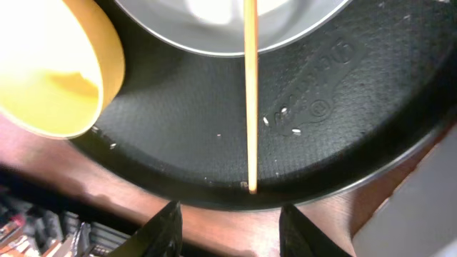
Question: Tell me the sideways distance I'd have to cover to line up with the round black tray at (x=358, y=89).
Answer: 9.2 cm to the right, approximately.

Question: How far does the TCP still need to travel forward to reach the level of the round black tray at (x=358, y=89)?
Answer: The round black tray at (x=358, y=89): 8.7 cm.

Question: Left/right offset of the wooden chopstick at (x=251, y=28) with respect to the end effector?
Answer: 1.5 cm to the right, approximately.

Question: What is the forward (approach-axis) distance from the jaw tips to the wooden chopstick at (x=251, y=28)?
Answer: 8.4 cm ahead.

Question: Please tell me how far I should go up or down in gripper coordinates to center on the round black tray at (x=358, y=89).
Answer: Go 2.8 cm up.

